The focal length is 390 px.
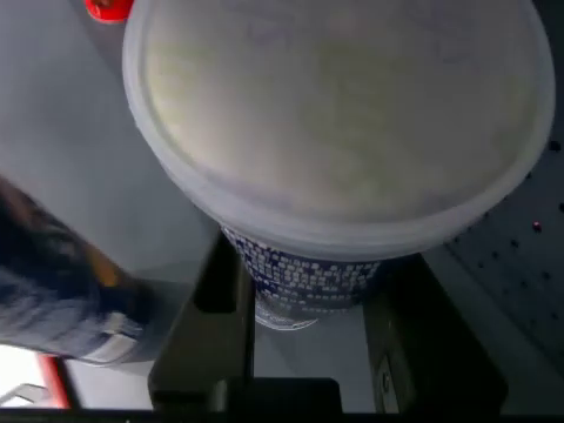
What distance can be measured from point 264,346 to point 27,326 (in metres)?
0.15

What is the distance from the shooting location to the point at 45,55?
0.41 meters

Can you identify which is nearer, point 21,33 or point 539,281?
point 539,281

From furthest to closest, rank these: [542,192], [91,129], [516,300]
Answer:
[91,129], [516,300], [542,192]

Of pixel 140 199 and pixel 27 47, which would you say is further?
pixel 27 47

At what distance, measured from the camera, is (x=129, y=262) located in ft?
0.97

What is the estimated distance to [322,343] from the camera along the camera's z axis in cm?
26.9

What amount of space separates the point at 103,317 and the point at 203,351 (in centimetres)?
14.8

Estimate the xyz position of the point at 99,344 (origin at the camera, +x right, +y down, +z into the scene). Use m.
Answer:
(-0.102, 0.074, 0.209)

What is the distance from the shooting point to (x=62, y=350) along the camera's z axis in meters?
0.19

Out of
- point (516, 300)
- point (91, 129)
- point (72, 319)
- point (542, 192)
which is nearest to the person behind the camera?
point (72, 319)

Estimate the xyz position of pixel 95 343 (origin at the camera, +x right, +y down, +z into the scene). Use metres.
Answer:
(-0.101, 0.072, 0.204)

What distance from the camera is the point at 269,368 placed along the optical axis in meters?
0.26

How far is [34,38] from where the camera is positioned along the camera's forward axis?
41.8 centimetres

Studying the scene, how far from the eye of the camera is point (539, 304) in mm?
258

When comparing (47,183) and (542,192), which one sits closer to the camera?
(542,192)

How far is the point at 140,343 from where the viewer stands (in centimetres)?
26.2

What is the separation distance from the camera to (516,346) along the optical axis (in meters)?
0.28

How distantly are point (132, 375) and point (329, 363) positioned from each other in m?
0.14

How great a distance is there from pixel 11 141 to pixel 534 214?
0.42 m

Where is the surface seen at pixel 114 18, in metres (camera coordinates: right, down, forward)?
(-0.187, -0.216, 0.421)

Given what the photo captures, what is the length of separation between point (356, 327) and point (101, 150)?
0.880 feet

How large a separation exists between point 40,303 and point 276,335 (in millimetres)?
160
